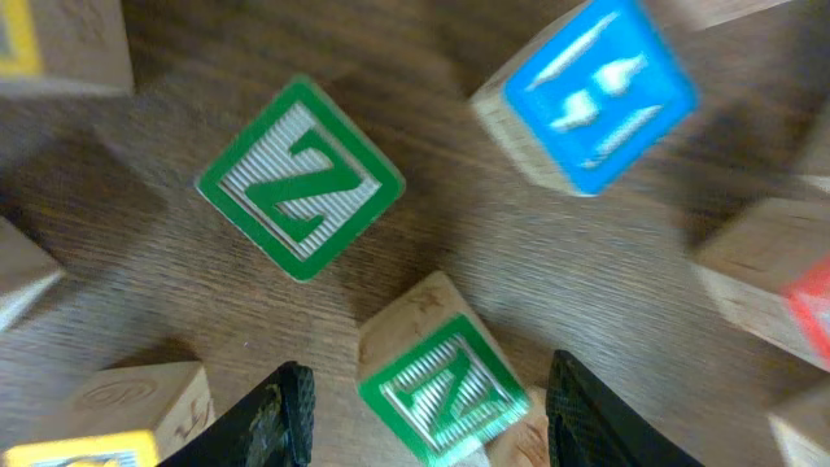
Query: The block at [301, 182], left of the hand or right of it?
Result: Looks like left.
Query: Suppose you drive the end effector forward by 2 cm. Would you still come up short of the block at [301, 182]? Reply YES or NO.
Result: NO
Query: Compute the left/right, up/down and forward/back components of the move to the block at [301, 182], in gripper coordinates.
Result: It's 2.2 cm to the left, 4.5 cm up and 0.8 cm forward in the gripper's frame.
